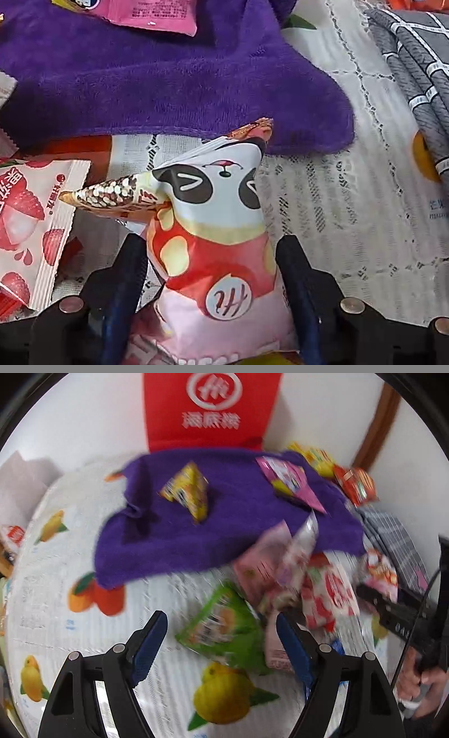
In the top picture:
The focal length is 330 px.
From where this photo was taken, how far away is the spot at pixel <371, 190>? (in centimetres)
15.1 centimeters
How far is the panda snack pouch @ <216, 253> from where the picture was taken? (in centimetres)
7.8 centimeters
Depth order question: does the spot at pixel <50, 277> come after the counter @ <365, 222> going away from the camera?
no
Could you figure out which of the spot at pixel <122, 266> and the spot at pixel <353, 286> is farther away?
the spot at pixel <353, 286>
Please tell me whether the spot at pixel <246, 262> or the spot at pixel <187, 28> is farther from the camera.
the spot at pixel <187, 28>
